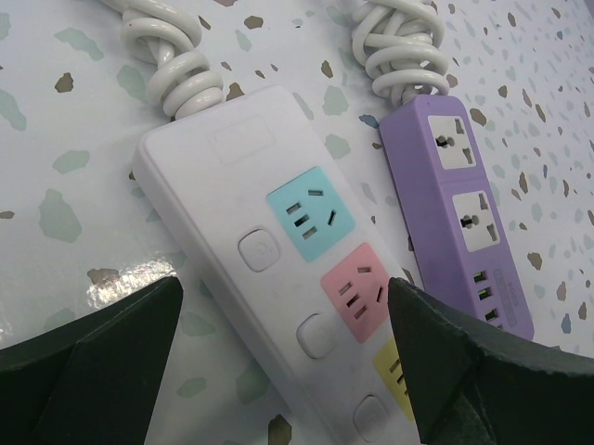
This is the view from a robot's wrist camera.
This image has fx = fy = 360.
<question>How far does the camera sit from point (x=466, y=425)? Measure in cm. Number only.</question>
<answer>7.8</answer>
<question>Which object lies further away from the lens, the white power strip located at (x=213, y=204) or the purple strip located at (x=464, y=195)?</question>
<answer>purple strip</answer>
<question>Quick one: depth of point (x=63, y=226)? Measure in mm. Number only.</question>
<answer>139</answer>
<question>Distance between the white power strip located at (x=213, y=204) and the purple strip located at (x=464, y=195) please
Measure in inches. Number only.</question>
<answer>5.9</answer>
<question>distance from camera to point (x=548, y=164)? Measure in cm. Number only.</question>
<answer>34.4</answer>
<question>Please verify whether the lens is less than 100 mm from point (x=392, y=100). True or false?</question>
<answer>false</answer>
